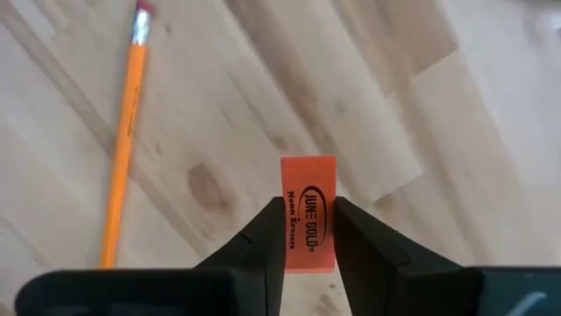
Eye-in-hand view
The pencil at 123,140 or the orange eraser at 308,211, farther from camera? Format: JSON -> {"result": "pencil"}
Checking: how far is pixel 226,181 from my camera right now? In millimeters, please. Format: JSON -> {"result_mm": 157}
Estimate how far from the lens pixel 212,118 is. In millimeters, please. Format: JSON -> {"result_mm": 149}
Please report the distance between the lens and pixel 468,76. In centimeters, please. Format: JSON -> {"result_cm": 14.4}
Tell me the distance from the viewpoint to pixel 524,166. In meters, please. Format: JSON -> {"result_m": 0.156}
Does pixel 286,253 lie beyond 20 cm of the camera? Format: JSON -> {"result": false}
